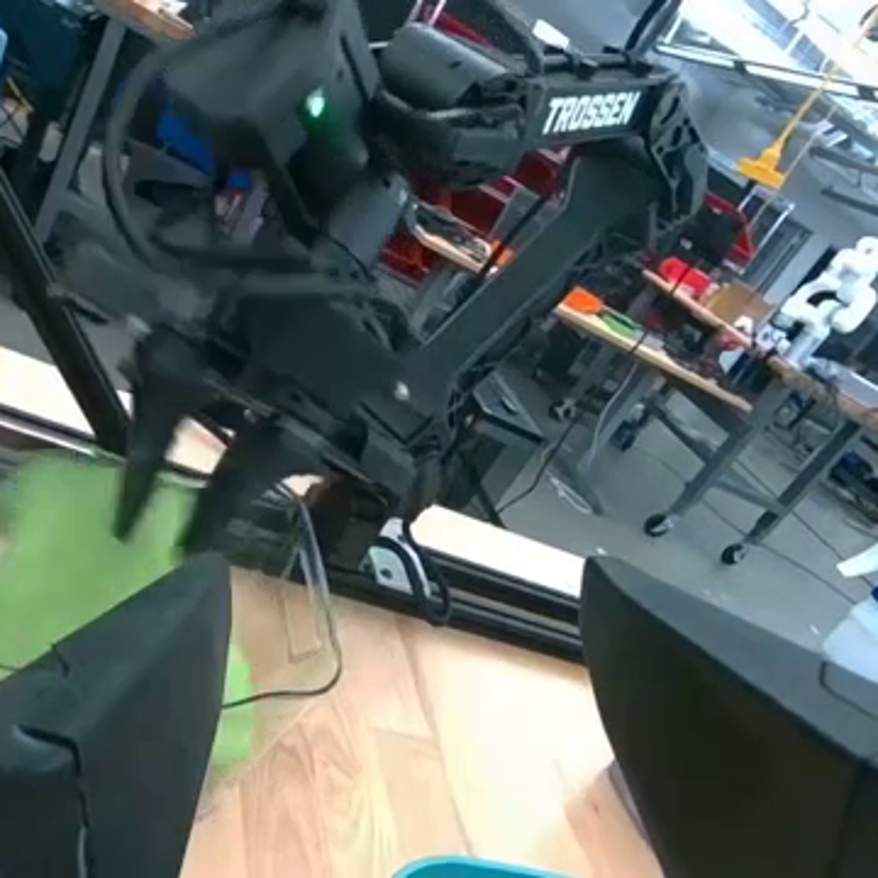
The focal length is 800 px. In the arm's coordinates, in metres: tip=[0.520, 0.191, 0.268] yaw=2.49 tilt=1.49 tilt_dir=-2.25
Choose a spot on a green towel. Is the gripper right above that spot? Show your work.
Green towel: pixel (67, 571)
Where the gripper would land: below the image
Gap right in the image ~ -0.061 m
Gap up in the image ~ 0.195 m
Image right, in the arm's axes = (cos(yaw), sin(yaw)) = (cos(2.49), sin(2.49)) = (-0.795, 0.606)
Image up, in the arm's axes = (-sin(yaw), cos(yaw)) = (-0.606, -0.795)
Move = gap right * image right + gap up * image up = -0.061 * (-0.795, 0.606) + 0.195 * (-0.606, -0.795) = (-0.070, -0.192) m
Goal = tip + move = (0.520, 0.191) + (-0.070, -0.192) = (0.450, -0.001) m
Length of the move = sqrt((-0.070)**2 + (-0.192)**2) = 0.204 m
Lined up (within 0.02 m)? 0.204 >= 0.02, so no
